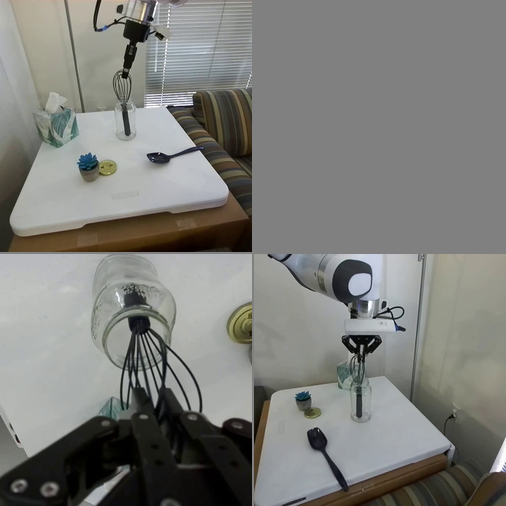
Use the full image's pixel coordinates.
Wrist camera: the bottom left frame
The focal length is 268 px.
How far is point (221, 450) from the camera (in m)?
0.096
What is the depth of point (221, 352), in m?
0.437
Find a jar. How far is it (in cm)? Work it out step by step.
Position in the image: (102, 312)
Endpoints: (92, 309), (175, 313)
Span in pixels = sqrt((175 - 92)**2 + (313 - 309)**2) = 83 px
Physical span ~ 8.3 cm
Distance from the camera = focal length * physical span / span in pixels = 268 * 8.3 / 83 = 26.8 cm
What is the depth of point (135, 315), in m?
0.236
